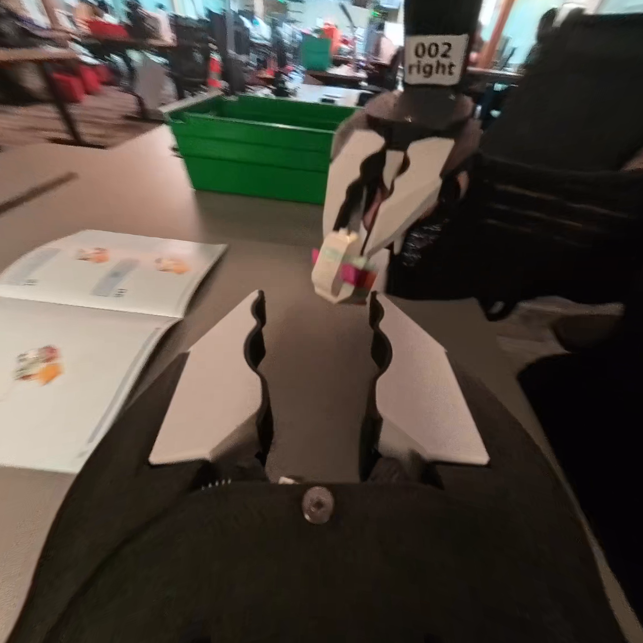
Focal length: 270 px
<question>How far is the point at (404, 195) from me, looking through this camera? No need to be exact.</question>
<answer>6 in</answer>
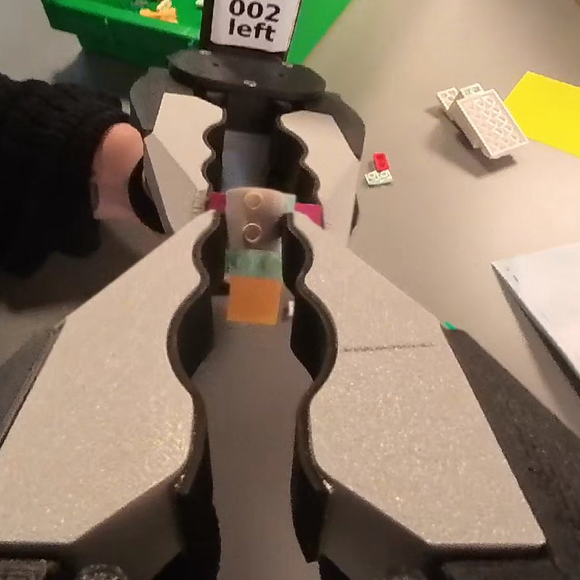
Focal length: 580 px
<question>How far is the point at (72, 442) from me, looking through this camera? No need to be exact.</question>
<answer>3 in</answer>
